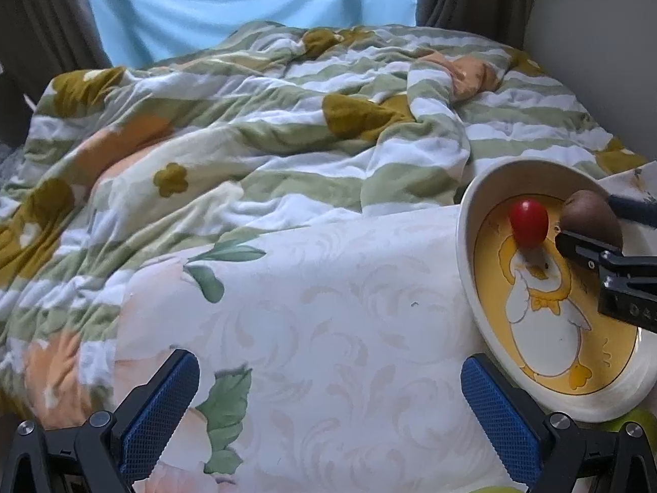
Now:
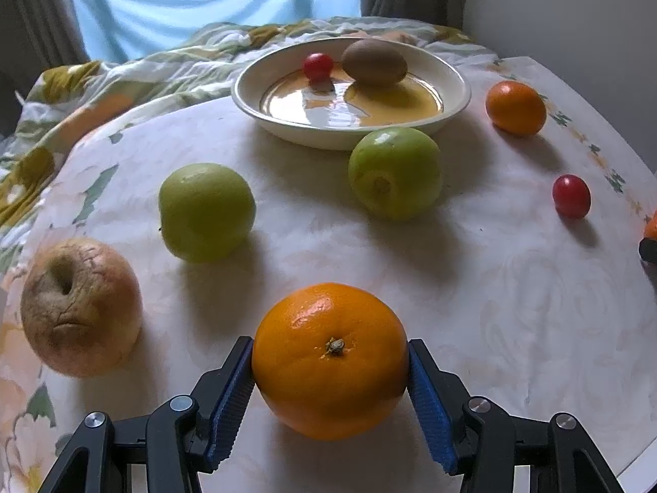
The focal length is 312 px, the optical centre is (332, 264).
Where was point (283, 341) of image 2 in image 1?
out of view
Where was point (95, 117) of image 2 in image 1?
[122, 144]
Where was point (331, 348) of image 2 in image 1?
out of view
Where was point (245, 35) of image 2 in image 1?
[299, 41]
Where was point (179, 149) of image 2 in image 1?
[366, 368]
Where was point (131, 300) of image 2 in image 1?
out of view
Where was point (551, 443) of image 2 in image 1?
on the gripper
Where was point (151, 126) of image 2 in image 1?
[279, 282]
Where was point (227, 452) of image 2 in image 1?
on the gripper
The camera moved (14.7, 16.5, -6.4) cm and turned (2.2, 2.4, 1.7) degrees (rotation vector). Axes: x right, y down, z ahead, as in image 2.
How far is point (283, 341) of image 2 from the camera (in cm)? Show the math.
Same point in image 1: out of view, so can't triangulate
Depth by eye ≈ 9.3 cm
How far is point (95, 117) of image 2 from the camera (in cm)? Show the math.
Same point in image 1: (122, 144)
Lens distortion: too large to triangulate
Depth by eye ≈ 57.8 cm
